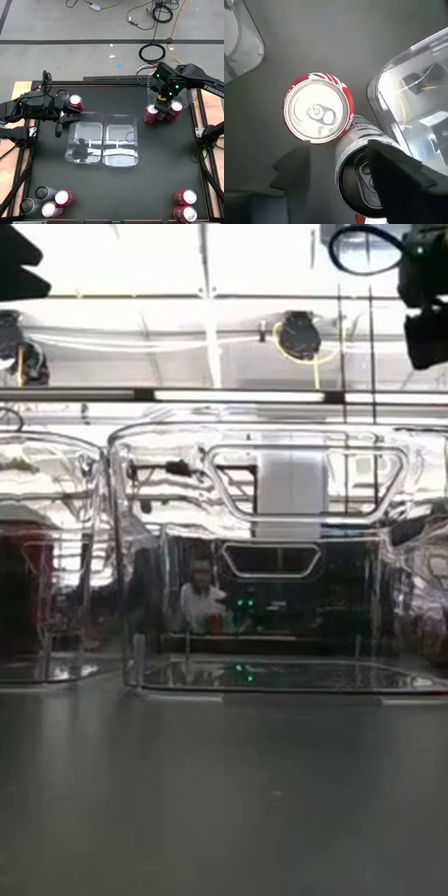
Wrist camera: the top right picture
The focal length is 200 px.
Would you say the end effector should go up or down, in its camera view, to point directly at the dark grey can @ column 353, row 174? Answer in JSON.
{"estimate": "down"}

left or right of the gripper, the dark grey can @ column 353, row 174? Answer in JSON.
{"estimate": "right"}

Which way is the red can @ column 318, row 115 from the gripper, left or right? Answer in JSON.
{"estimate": "left"}

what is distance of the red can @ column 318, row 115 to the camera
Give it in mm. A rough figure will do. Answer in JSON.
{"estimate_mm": 166}

